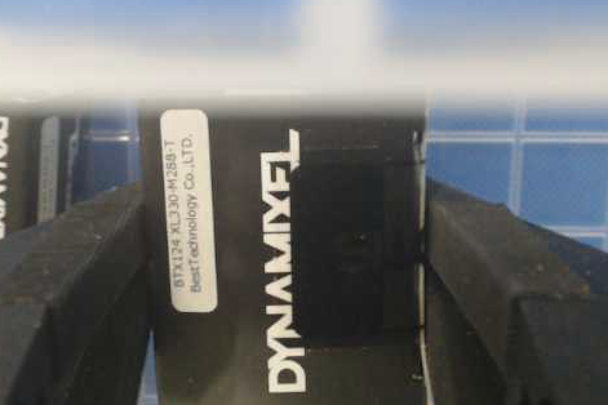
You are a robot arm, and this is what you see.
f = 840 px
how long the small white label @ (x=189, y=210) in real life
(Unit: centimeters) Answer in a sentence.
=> Lengthwise, the small white label @ (x=189, y=210) comes in at around 3.3 cm.
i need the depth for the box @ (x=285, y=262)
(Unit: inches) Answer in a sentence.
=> Relative to the camera, the box @ (x=285, y=262) sits at a depth of 5.3 in.
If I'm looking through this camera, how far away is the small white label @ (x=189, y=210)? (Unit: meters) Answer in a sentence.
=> From the viewpoint of this photo, the small white label @ (x=189, y=210) is 0.135 m away.
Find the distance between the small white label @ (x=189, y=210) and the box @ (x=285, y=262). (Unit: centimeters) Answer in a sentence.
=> Taking depth into account, the small white label @ (x=189, y=210) and the box @ (x=285, y=262) are 1.8 cm apart.
